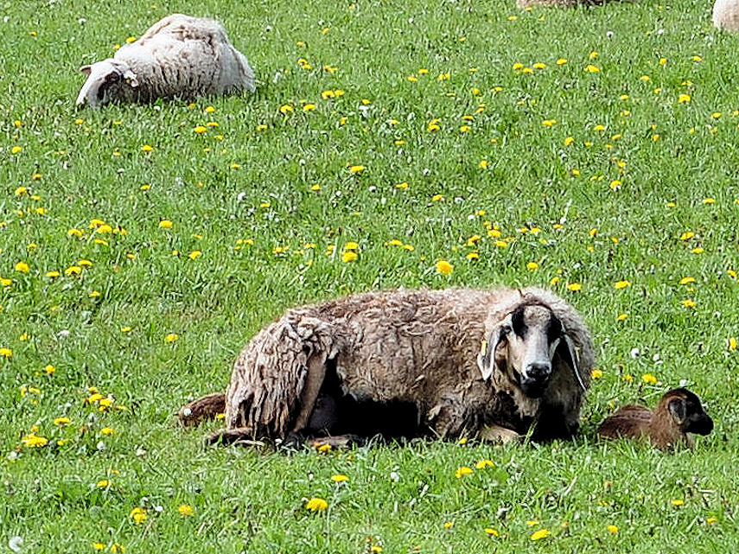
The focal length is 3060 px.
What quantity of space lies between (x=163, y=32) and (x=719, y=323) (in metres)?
13.0

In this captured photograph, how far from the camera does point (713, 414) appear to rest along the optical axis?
1668cm

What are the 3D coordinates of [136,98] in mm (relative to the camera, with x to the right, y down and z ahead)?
(-2277, -1737, 29904)

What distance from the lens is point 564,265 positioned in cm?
2216

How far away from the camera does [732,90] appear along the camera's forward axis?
1163 inches

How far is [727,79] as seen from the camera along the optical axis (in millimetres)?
30090

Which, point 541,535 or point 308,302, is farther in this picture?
point 308,302

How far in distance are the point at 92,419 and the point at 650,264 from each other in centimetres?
659

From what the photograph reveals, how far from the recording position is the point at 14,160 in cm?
2689

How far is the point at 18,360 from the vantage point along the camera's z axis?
1873 cm

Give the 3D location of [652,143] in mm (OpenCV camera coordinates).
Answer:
(2515, -1181, 27158)

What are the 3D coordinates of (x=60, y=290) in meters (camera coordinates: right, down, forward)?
(-2.14, 0.10, 21.20)

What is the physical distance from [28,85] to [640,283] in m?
11.6

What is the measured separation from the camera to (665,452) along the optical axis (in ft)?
49.6

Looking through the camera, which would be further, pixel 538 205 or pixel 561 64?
pixel 561 64

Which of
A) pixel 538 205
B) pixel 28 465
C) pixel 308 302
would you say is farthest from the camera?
pixel 538 205

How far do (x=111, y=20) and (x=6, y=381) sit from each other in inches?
783

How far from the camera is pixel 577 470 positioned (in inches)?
549

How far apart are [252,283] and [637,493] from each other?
868cm

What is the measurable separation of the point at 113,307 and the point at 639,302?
3.57m

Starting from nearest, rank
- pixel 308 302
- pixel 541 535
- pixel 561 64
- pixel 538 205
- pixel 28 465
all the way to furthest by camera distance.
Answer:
pixel 541 535
pixel 28 465
pixel 308 302
pixel 538 205
pixel 561 64

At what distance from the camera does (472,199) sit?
83.3 feet

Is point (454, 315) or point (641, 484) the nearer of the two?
point (641, 484)
